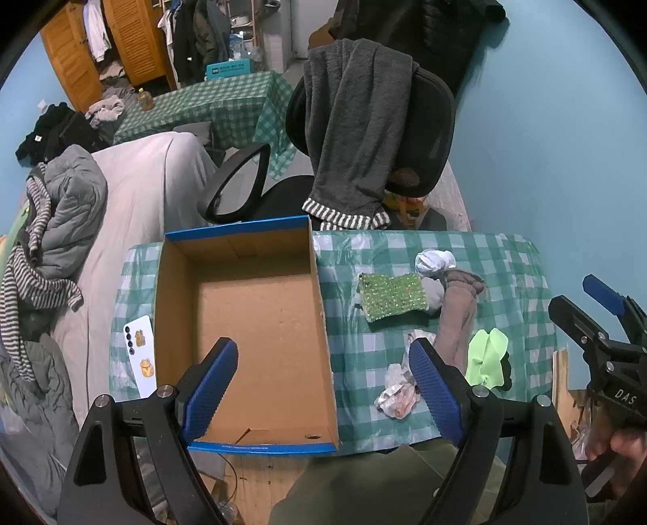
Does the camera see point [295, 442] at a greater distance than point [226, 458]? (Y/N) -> N.
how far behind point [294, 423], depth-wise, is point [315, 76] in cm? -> ~13.6 cm.
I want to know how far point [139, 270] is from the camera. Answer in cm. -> ~41.2 cm.
